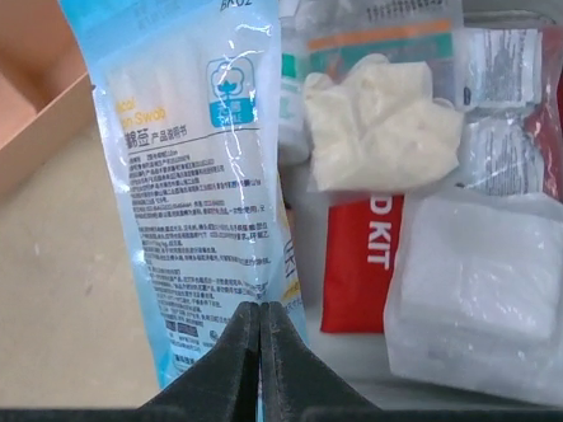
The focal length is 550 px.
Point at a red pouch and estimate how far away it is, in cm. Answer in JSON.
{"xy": [365, 221], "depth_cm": 32.1}
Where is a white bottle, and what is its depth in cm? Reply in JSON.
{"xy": [294, 144], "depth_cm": 32.1}
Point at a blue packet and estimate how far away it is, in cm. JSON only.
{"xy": [170, 17], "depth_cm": 15.1}
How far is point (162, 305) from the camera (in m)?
0.179
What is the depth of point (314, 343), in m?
0.333
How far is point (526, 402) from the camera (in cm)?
26.9
